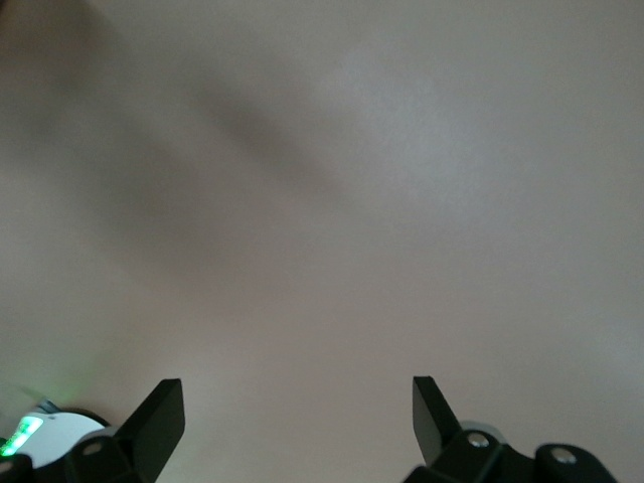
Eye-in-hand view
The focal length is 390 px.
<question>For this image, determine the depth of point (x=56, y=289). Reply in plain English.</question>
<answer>Maybe 550 mm.</answer>
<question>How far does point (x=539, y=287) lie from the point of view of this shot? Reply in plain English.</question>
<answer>Close to 507 mm.</answer>
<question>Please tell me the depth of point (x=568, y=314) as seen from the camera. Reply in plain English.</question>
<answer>517 mm.</answer>
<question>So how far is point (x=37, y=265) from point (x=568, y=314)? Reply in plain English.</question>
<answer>Just about 731 mm.</answer>
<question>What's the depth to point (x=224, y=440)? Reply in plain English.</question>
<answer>624 mm.</answer>
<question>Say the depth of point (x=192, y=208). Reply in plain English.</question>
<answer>About 499 mm from the camera.</answer>
